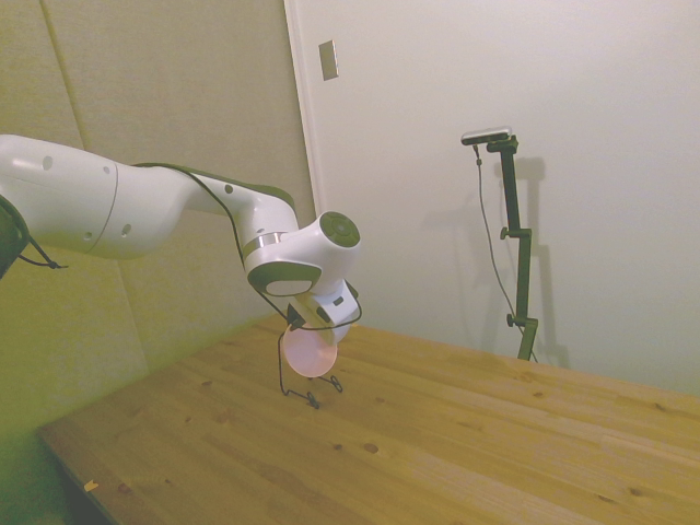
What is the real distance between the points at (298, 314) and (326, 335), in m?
0.09
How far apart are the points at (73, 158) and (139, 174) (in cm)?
6.9
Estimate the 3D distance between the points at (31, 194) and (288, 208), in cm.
34.8
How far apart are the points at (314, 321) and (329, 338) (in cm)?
4.4
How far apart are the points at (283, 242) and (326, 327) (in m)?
0.22
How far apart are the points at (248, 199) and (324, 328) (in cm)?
27.5
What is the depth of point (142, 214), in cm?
46.6
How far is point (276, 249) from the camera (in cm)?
62.1
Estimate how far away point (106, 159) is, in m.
0.46
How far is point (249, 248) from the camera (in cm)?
63.5
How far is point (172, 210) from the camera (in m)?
0.50
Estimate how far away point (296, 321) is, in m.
0.86
